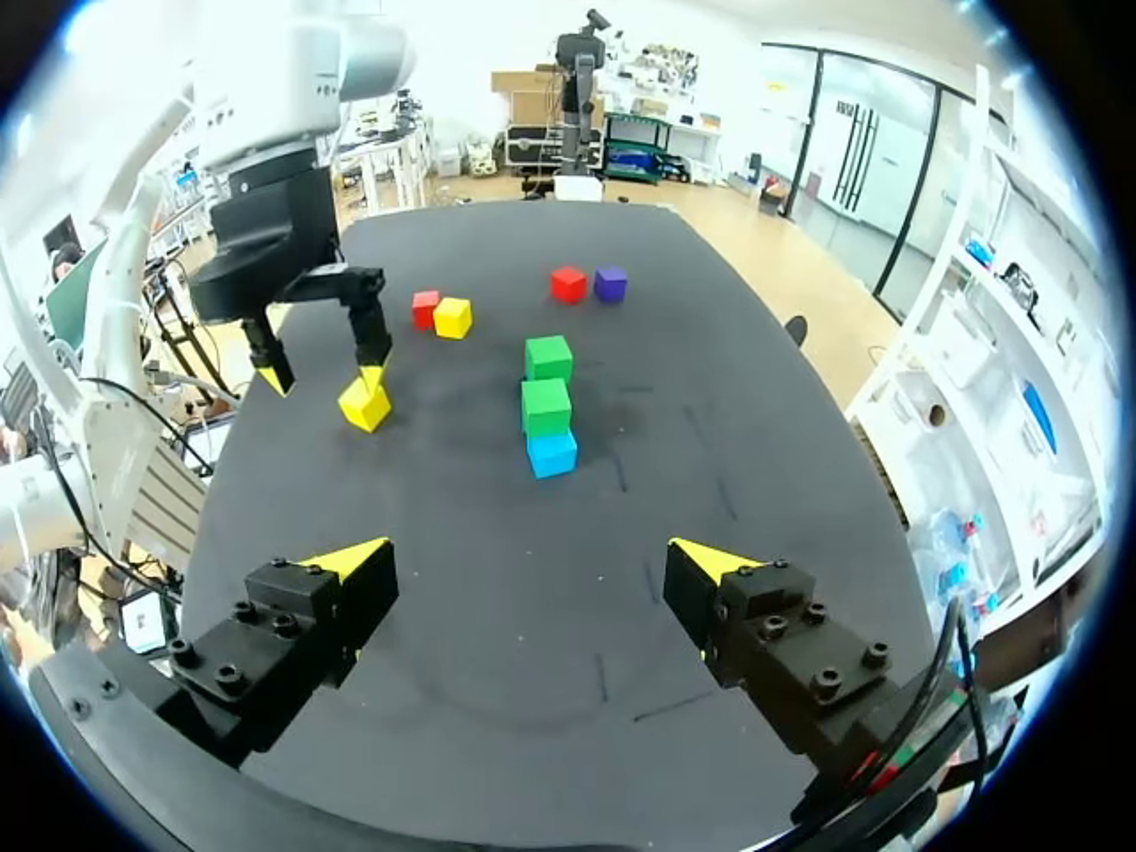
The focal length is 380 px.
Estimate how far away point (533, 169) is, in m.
2.891
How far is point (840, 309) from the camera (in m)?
2.013
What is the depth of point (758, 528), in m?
0.255
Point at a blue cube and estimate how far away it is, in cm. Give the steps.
Position in the image: (551, 453)
Edge pixels: (530, 459), (576, 451)
Apparent size = sqrt((576 - 530)**2 + (459 - 451)**2) = 47 px
True size ~ 3.3 cm
Distance from the camera = focal length * true size / apparent size = 380 * 3.3 / 47 = 26.7 cm
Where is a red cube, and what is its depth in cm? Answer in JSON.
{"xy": [570, 283], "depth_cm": 41.0}
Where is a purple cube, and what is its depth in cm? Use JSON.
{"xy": [609, 279], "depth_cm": 41.9}
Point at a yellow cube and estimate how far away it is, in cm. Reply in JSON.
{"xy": [364, 403], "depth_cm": 28.3}
